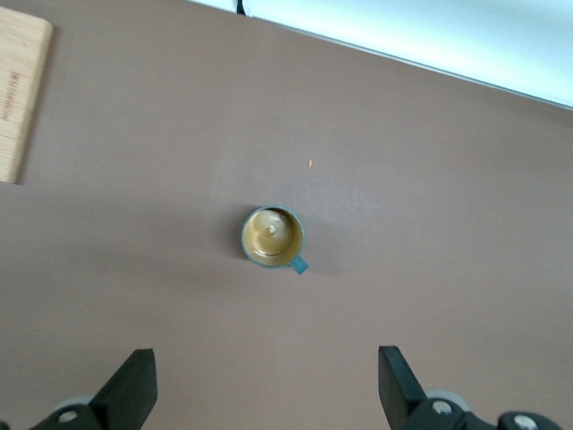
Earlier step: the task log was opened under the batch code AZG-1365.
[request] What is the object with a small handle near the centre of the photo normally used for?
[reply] It is normally used for holding drinks.
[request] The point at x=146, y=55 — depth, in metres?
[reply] 0.566 m
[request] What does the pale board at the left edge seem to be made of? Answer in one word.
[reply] Wood
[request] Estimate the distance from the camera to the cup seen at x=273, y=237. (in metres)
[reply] 0.581 m
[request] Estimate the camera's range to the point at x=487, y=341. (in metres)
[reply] 0.616 m
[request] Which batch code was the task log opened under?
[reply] The task log was opened under batch code AZG-1365.
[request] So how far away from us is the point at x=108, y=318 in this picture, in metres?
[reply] 0.568 m
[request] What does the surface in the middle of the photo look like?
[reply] It is a plain, smooth, brownish-grey surface.
